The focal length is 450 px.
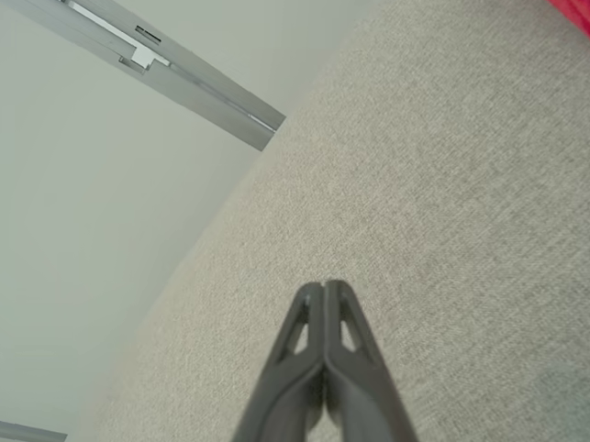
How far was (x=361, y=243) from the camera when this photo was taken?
225 millimetres

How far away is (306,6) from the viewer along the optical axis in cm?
66.6

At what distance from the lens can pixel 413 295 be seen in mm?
183

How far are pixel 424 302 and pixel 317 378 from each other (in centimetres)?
11.1

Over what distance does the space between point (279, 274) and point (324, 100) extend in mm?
148

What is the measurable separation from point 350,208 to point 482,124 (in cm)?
7.9

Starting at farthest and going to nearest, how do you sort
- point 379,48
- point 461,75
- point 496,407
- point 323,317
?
point 379,48
point 461,75
point 496,407
point 323,317

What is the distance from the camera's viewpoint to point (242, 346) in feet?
0.914

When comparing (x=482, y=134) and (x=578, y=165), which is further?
(x=482, y=134)

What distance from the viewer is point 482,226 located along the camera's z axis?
0.170m

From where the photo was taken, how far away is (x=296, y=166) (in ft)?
1.085

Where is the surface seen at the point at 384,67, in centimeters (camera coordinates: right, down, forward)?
(5.5, -9.5, 28.9)

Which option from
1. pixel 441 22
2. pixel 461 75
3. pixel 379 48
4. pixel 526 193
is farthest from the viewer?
pixel 379 48

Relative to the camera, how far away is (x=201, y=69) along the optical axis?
68.9 cm

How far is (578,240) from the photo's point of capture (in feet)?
0.454

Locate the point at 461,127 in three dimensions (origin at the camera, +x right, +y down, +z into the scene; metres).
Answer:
(0.073, -0.041, 0.201)

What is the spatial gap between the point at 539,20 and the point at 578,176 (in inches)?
3.24

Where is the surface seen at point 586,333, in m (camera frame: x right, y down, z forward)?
(0.084, 0.032, 0.126)

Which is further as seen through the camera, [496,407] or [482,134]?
[482,134]

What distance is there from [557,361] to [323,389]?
0.291 feet

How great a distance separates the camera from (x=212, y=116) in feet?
2.314

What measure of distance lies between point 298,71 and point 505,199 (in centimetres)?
59.9

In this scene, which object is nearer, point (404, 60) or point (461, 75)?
point (461, 75)
